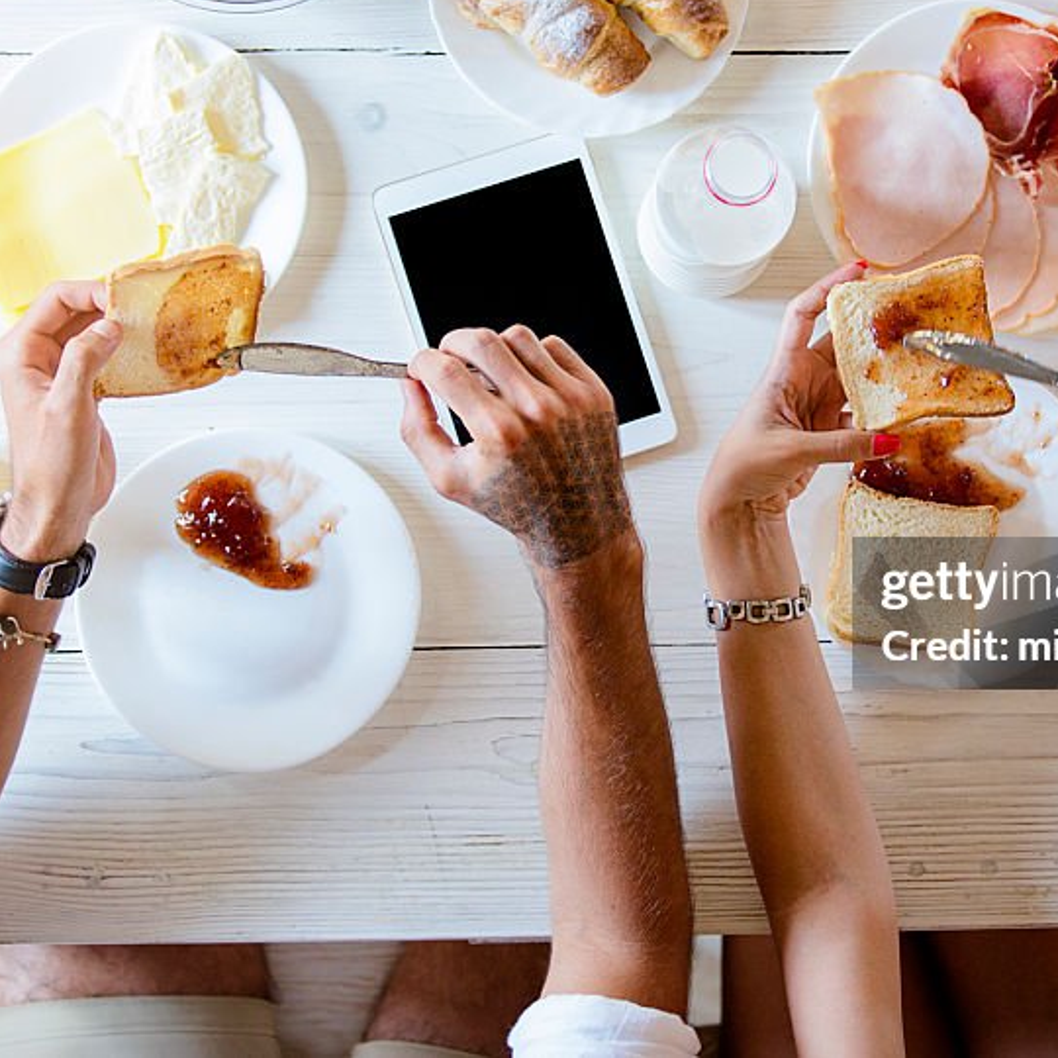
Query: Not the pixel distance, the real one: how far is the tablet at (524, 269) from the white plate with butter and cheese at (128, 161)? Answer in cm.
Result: 25
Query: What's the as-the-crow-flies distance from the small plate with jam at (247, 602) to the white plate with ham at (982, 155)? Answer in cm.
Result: 54
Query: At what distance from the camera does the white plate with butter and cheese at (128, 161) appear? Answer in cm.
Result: 115
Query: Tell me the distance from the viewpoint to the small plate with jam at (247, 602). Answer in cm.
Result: 115
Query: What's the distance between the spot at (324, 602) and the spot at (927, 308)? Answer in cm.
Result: 41
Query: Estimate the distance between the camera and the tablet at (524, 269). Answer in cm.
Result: 117
